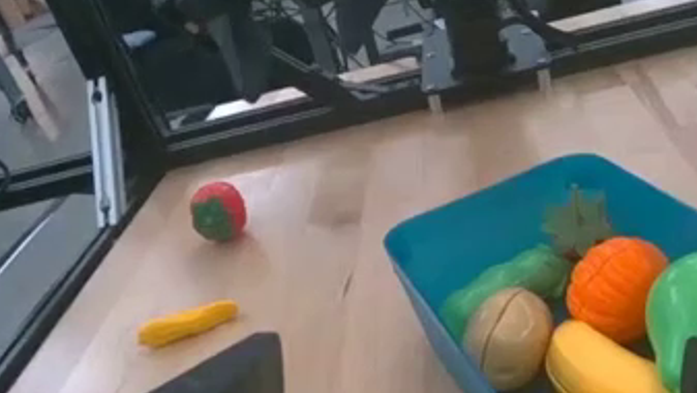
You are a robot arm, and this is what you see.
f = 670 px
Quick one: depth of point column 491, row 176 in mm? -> 529 mm
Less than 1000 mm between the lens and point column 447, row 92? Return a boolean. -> true
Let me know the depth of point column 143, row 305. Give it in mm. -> 521 mm
